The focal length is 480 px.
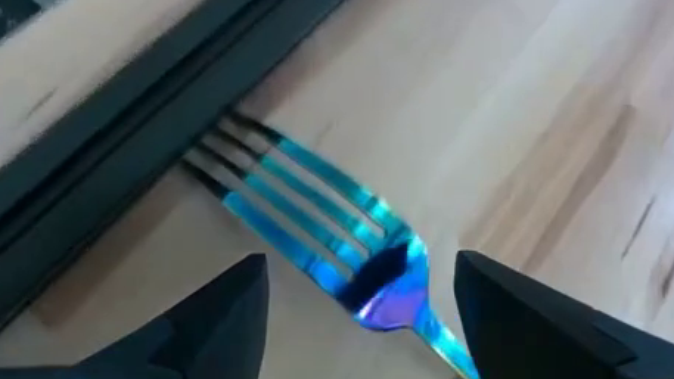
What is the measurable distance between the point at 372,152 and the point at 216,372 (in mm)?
72

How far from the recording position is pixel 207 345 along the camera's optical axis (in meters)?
0.064

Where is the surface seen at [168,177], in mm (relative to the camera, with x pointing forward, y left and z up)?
(102, 36, 3)

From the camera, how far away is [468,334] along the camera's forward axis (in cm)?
10.1

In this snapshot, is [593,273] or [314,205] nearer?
[314,205]

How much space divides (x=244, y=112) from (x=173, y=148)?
2.4cm

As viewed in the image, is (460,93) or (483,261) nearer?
(483,261)

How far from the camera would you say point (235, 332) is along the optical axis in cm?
7.7

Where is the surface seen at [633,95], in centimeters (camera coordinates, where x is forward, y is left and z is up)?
(16.2, -9.8, 3.1)

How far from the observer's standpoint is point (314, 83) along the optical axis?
12.2 cm

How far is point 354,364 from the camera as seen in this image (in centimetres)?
10.7

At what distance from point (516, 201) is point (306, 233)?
0.218 ft

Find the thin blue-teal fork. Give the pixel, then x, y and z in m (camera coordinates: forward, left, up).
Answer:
(328, 232), at (0.107, 0.002, -0.010)

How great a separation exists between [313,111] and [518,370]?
7.3 centimetres

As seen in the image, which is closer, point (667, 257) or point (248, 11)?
point (248, 11)

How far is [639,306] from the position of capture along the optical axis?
0.149m

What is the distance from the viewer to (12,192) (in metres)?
0.081

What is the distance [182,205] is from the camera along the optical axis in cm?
10.1
